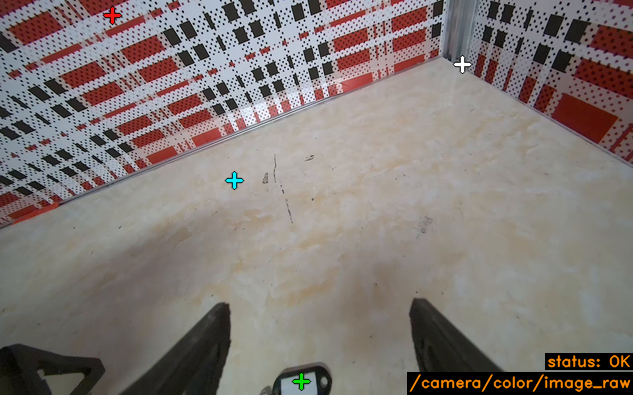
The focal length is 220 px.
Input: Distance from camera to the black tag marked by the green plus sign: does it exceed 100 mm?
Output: yes
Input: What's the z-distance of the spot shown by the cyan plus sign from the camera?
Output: 369 mm
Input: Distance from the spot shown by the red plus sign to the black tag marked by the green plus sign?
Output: 535 mm
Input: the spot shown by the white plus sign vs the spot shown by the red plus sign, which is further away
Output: the spot shown by the white plus sign
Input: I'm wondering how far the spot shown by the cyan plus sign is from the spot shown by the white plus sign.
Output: 499 mm
